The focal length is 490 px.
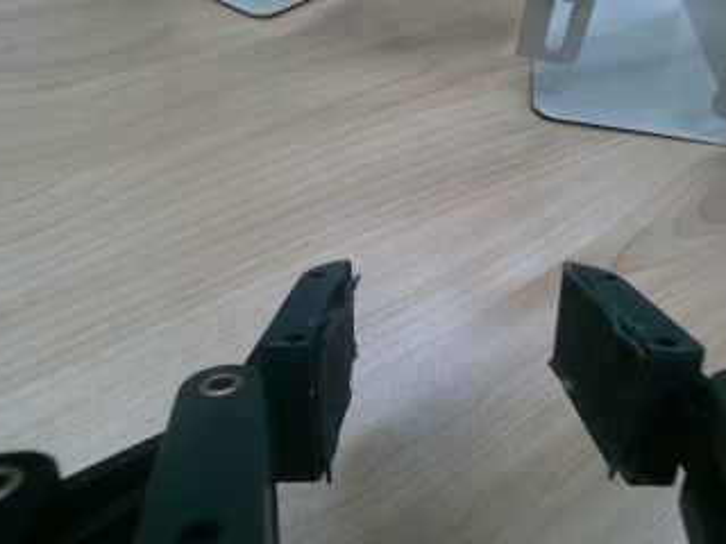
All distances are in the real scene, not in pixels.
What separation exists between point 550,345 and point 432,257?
1.77 inches

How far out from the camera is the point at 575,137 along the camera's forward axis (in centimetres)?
19.2

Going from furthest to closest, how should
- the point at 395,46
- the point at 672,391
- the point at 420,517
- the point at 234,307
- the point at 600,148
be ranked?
the point at 395,46 → the point at 600,148 → the point at 234,307 → the point at 420,517 → the point at 672,391

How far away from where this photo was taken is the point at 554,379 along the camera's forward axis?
12.7cm

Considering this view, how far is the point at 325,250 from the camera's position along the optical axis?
0.518 feet

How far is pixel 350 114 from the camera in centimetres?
20.3

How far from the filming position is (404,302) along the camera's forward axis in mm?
144

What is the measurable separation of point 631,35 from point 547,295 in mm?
185

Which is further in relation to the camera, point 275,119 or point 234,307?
point 275,119

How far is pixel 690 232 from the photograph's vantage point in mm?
158

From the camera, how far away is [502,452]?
0.116 meters

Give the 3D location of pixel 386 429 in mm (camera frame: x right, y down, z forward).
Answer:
(6, 39, 121)

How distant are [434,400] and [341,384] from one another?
0.043 metres

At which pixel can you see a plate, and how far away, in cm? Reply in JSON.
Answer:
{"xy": [654, 78], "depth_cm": 21.7}

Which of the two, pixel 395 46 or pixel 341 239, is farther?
pixel 395 46

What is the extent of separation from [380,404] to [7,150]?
169 mm

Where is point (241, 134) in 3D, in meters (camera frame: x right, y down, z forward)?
(-0.046, -0.053, 0.196)

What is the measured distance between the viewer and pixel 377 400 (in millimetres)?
126
